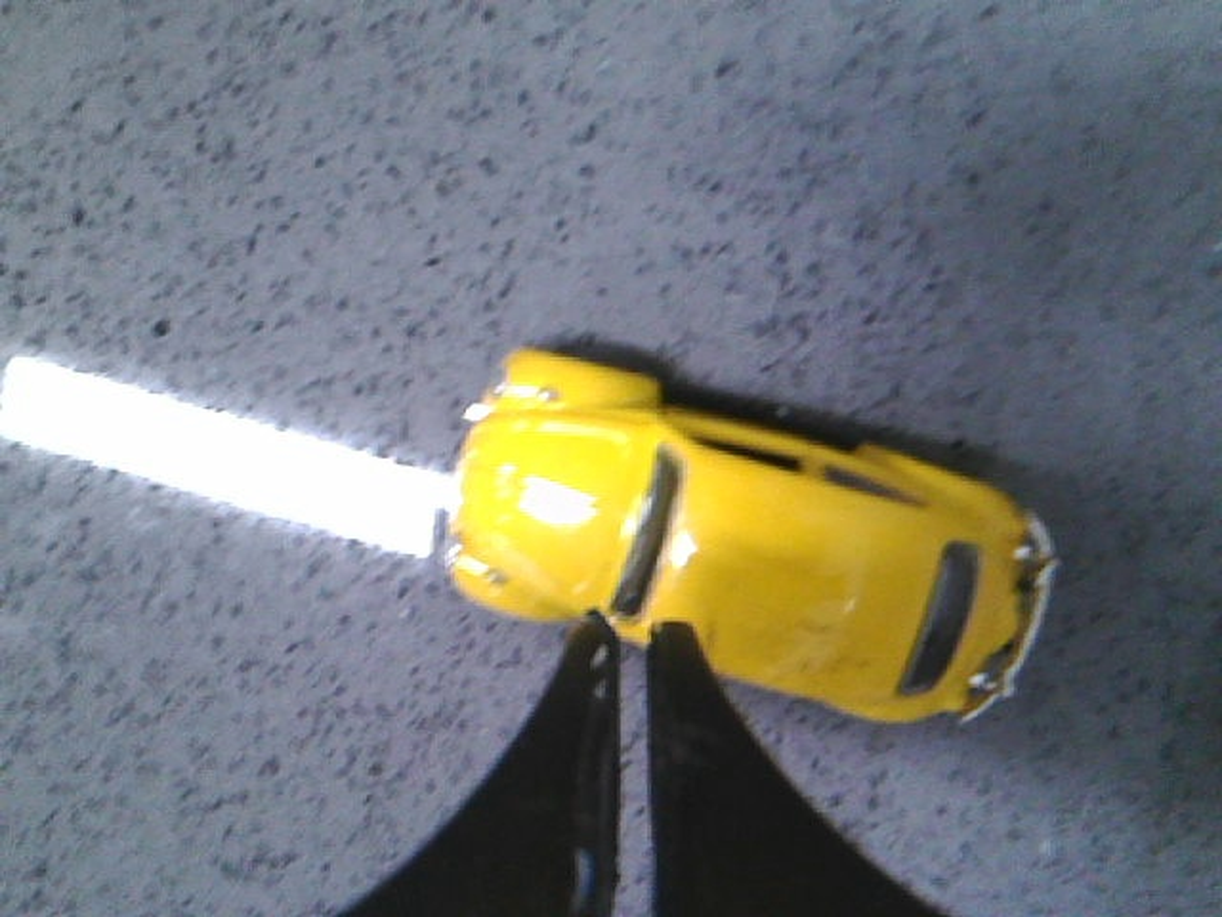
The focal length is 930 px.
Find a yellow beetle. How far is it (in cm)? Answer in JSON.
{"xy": [867, 581], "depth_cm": 14.9}
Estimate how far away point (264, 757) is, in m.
0.196
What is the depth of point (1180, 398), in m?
0.182
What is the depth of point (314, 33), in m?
0.184
